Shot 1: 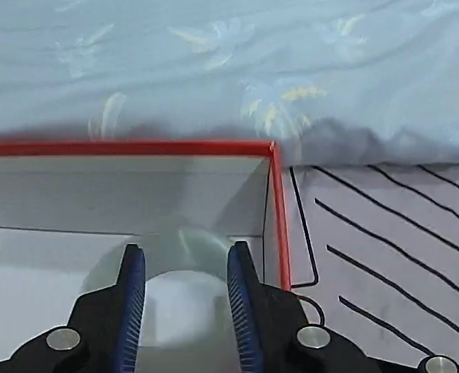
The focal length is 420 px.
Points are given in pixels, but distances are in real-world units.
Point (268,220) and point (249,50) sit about 11 cm from each other.
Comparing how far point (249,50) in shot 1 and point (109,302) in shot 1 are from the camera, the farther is point (249,50) in shot 1.
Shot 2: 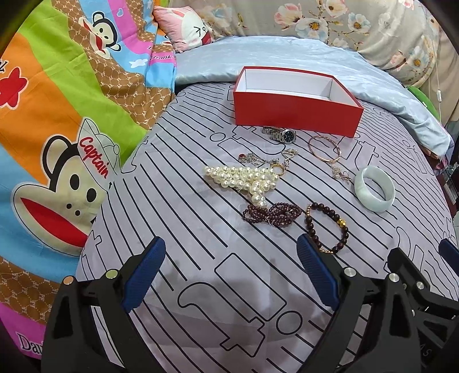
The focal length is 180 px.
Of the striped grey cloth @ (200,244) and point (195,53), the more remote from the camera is point (195,53).
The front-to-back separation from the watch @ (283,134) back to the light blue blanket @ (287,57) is 26 cm.
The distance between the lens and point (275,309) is 13 cm.
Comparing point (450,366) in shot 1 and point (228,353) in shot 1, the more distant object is point (228,353) in shot 1.
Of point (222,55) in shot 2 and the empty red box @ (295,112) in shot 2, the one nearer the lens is the empty red box @ (295,112) in shot 2.
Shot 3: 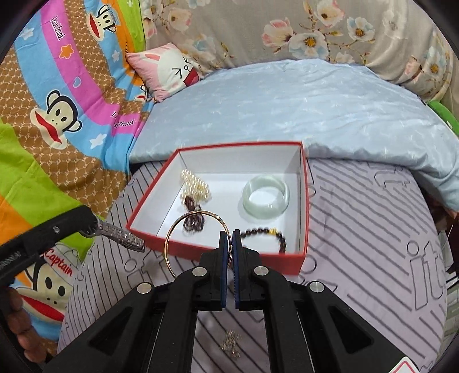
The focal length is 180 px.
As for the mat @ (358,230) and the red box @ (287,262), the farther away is the mat.
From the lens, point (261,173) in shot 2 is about 20 cm away.
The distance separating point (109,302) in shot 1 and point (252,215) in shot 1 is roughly 10 cm.
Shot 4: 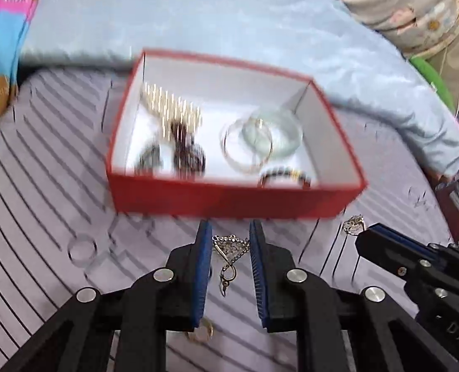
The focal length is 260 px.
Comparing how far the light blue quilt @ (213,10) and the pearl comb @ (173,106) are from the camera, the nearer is the pearl comb.
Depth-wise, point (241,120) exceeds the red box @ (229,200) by 12 cm.
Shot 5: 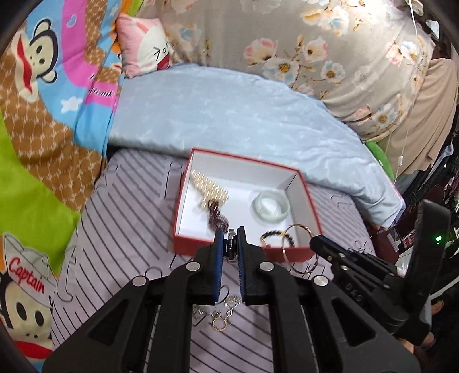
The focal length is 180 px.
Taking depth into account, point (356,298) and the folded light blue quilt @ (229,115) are 54 cm apart.
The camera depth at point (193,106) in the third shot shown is 56 cm.
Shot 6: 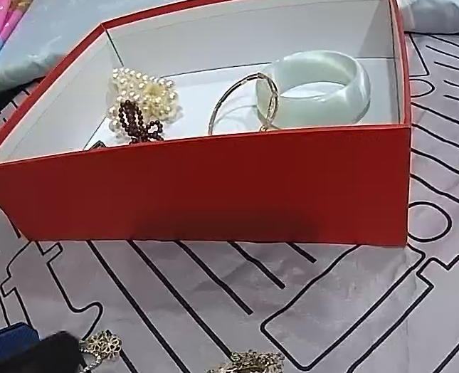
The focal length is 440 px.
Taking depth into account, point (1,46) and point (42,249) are 39 cm apart.
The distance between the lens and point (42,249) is 26 cm.
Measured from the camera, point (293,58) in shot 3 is 74 cm away.
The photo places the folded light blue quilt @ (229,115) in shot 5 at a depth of 52 cm.
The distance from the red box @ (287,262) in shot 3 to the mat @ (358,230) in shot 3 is 13 cm.
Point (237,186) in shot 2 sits 21 cm from the camera.
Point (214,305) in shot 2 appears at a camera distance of 14 cm.
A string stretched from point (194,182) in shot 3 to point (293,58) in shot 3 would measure 95 cm.
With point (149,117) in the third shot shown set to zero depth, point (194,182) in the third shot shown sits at -32 cm.
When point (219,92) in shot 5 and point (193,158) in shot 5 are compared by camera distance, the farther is point (219,92) in shot 5.
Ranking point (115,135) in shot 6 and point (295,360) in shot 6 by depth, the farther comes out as point (115,135) in shot 6.
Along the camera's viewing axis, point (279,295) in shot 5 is 5 cm out.
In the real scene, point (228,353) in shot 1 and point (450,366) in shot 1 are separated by 11 cm, point to point.
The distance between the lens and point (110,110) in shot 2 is 29 cm.
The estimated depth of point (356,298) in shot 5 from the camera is 8 cm.
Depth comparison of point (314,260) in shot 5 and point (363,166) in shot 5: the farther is point (363,166) in shot 5.
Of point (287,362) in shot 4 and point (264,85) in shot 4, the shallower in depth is point (287,362) in shot 4.
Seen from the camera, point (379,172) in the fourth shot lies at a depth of 34 cm.
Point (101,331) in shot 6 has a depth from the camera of 20 cm.
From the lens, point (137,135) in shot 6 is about 30 cm away.
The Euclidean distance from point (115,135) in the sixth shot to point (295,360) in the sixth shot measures 22 cm.
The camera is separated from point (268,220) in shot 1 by 17 cm.
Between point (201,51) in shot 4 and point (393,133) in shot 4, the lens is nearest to point (201,51) in shot 4.
